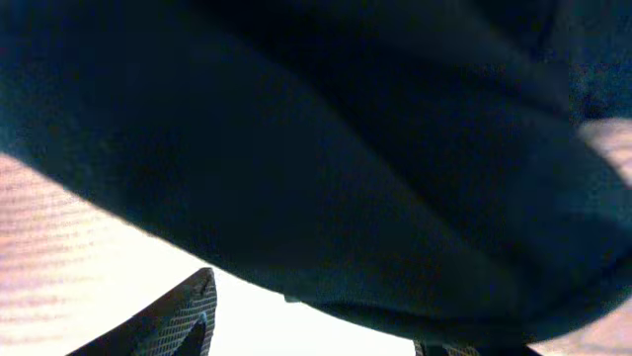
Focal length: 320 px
How far does the black cloth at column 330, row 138 sit to either side of the jaws? right by 0.2 inches
How far past the fingertips, in the pointing direction, is the black cloth? 0.3 inches
Does the robot need to move its hand up or down, as its camera sees things, to point at the black cloth? up
